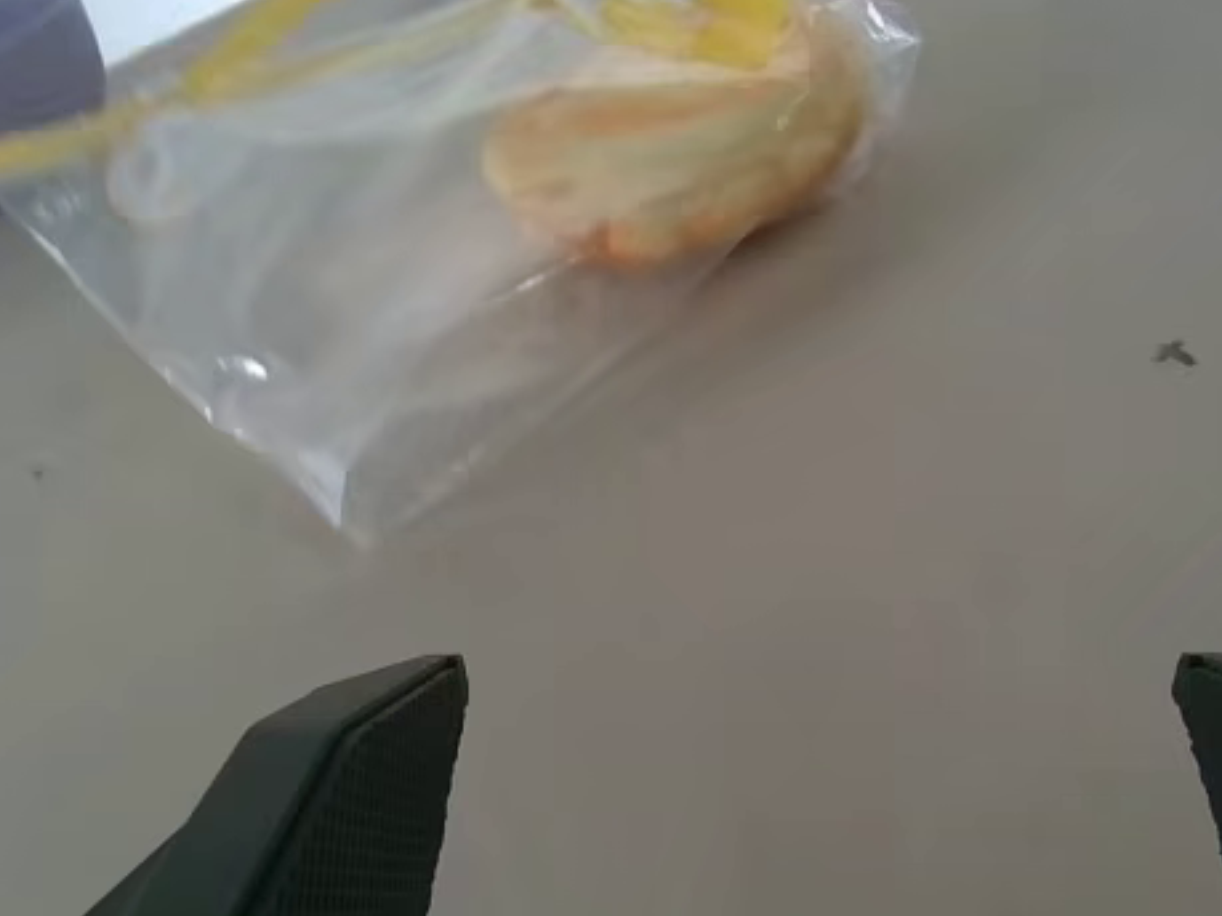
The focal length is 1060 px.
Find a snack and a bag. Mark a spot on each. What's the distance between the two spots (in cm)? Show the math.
Snack: at (637, 174), depth ≈ 22.7 cm
Bag: at (467, 206), depth ≈ 23.8 cm
Gap across the image ≈ 4.0 cm
Depth gap = 23.8 - 22.7 = 1.1 cm
Distance = √(gap across the image² + depth gap²) = √(4.0² + 1.1²) = 4.1 cm
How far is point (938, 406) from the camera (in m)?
0.207
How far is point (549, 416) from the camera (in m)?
0.229
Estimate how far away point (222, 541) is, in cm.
22.4
